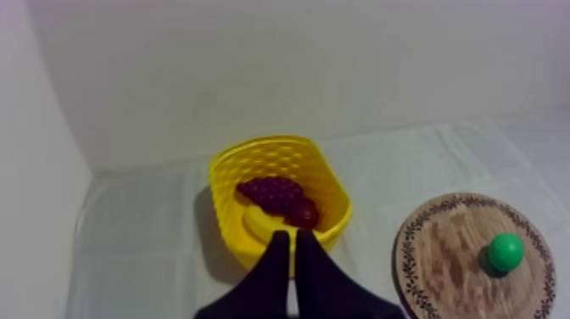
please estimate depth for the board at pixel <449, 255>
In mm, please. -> 488 millimeters
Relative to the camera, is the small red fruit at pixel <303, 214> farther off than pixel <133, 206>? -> no
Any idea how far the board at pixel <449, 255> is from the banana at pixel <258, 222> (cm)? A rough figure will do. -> 33 centimeters
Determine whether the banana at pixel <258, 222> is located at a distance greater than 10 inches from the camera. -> yes
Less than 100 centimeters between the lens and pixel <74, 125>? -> yes
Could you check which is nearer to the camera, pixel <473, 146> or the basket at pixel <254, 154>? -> the basket at pixel <254, 154>
